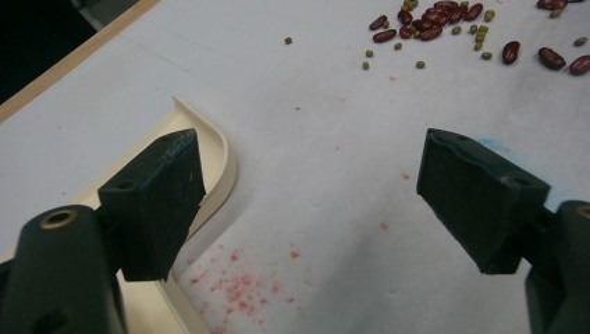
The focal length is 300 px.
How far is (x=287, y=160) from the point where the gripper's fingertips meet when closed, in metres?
0.075

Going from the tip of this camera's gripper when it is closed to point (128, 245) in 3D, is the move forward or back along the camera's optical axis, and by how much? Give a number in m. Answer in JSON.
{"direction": "back", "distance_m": 0.034}

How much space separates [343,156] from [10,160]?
29.4cm

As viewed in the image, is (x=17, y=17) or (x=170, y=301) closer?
(x=170, y=301)

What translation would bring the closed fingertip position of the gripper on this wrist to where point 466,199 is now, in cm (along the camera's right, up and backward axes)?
(4.3, -1.4, 2.3)

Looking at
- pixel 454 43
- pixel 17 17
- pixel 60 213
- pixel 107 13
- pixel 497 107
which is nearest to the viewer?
pixel 60 213

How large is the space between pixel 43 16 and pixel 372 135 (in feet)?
5.461

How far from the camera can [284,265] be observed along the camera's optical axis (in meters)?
0.149

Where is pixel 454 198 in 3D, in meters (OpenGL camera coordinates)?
(0.047, -0.009, -0.089)

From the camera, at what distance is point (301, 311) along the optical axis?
5.36 inches

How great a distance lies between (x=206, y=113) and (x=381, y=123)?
12.8cm

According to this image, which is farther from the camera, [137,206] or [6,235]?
[6,235]

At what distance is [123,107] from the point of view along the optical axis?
0.858 feet

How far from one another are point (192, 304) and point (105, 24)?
5.446 ft

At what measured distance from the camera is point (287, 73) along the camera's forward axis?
0.739ft

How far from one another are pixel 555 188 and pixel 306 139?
124 millimetres

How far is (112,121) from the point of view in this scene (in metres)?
0.256

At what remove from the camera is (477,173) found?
3.12 inches

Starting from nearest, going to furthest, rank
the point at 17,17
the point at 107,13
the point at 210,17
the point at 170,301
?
the point at 170,301 < the point at 210,17 < the point at 17,17 < the point at 107,13

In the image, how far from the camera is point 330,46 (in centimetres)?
22.7

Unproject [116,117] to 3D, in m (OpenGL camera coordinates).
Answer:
(-0.153, 0.043, -0.257)

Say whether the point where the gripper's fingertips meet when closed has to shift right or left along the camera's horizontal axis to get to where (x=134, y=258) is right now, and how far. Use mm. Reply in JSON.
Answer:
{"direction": "left", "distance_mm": 45}

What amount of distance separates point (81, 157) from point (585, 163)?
320mm

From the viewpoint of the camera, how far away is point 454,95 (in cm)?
17.4

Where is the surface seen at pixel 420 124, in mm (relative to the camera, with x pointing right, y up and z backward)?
(71, 24, -170)

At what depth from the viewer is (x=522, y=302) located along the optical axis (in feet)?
0.380

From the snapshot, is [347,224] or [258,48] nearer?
[347,224]
